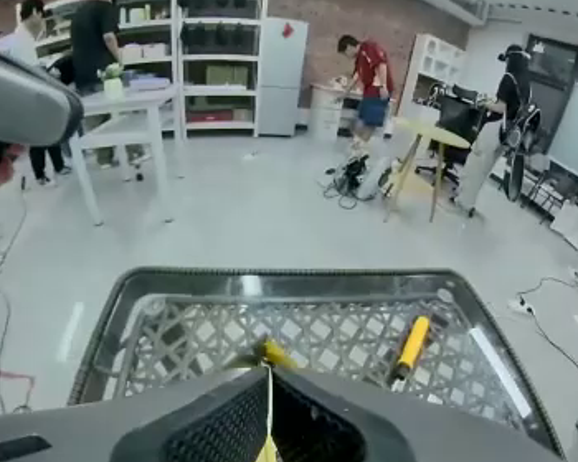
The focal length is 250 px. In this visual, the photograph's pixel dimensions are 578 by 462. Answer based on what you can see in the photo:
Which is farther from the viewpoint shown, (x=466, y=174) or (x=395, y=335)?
(x=466, y=174)

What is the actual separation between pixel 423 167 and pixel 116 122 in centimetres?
331.6

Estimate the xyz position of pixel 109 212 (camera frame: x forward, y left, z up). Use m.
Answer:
(1.582, 1.315, 0.157)

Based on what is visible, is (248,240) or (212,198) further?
(212,198)

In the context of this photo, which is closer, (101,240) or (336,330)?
(336,330)

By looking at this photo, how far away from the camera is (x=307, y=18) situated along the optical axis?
3.008m

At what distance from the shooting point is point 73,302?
37.87 inches

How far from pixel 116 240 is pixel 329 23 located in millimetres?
3939

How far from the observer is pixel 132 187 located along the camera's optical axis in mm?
1901

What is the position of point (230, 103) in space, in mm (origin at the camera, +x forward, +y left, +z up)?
(3197, 781, 1774)

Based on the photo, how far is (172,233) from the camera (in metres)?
1.480

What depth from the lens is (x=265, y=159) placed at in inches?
105.39

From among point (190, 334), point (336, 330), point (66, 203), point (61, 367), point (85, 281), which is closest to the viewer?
point (190, 334)

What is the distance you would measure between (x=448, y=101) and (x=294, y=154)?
1941 mm

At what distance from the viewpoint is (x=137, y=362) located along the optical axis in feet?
0.833

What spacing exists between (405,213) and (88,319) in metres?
2.305

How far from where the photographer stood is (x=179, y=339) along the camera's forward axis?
291mm

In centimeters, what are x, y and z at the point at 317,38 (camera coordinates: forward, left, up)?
(321.8, -46.4, 283.6)

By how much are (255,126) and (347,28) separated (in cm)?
212.1

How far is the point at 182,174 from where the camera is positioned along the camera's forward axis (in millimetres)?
2164

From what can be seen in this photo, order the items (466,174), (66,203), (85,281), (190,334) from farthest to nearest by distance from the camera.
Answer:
(466,174)
(66,203)
(85,281)
(190,334)

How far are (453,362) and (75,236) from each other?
1945 mm

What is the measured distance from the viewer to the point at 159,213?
1.634m
